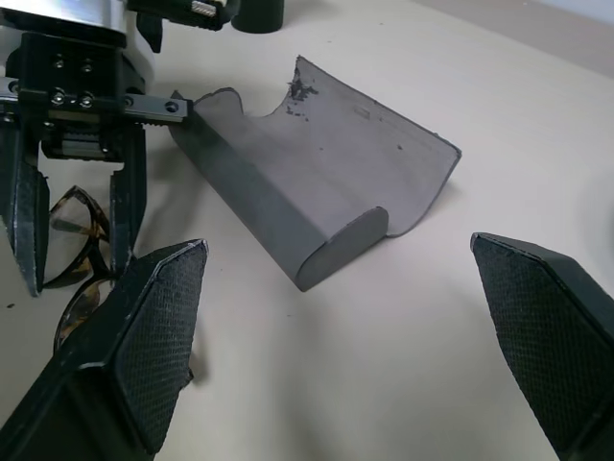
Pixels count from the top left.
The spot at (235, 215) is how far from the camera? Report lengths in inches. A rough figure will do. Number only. 9
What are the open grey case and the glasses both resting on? A table
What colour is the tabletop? The tabletop is off-white.
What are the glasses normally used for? Helping someone see better
